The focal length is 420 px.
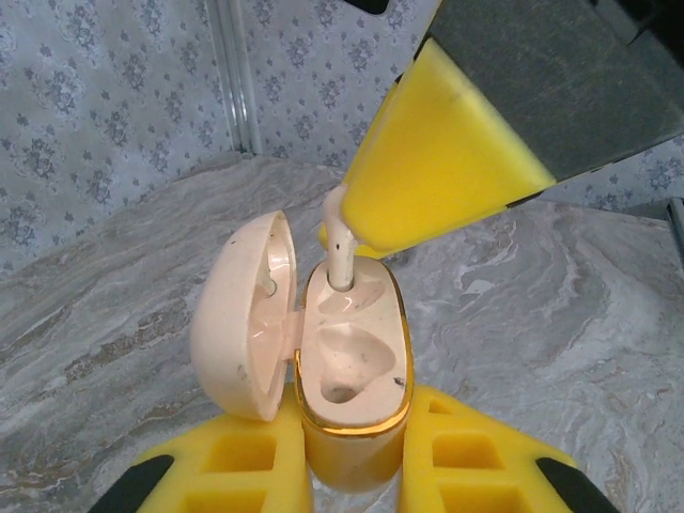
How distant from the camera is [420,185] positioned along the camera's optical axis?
0.075 metres

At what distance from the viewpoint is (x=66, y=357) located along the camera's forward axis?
374mm

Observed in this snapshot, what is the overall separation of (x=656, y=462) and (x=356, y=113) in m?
0.601

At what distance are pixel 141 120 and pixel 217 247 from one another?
0.879ft

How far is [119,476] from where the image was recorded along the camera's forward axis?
28.7 cm

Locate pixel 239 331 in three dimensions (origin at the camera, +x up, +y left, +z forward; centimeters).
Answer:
(-1.2, 1.6, 6.6)

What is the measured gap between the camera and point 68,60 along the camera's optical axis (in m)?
0.512

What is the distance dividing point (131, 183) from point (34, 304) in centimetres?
25.5

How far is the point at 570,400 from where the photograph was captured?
1.074 ft

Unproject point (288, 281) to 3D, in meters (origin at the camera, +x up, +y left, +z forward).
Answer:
(-0.005, 0.011, 0.089)

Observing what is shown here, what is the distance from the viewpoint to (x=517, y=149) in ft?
0.225

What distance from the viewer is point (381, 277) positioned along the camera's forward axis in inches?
3.60

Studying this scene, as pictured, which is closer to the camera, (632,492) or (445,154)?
(445,154)

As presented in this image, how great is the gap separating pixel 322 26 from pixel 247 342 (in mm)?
700

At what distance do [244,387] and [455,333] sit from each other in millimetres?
348

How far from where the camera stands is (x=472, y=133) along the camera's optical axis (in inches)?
2.76

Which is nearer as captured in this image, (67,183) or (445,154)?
(445,154)

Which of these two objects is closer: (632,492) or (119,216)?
(632,492)

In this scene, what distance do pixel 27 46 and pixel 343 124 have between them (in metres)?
0.444

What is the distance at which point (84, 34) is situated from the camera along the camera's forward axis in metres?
0.523

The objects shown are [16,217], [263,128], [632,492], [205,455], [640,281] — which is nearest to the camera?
[205,455]

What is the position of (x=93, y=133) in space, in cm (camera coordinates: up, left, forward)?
(16.6, 33.2, 56.0)

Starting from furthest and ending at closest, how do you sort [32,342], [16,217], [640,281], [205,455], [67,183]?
[67,183]
[16,217]
[640,281]
[32,342]
[205,455]
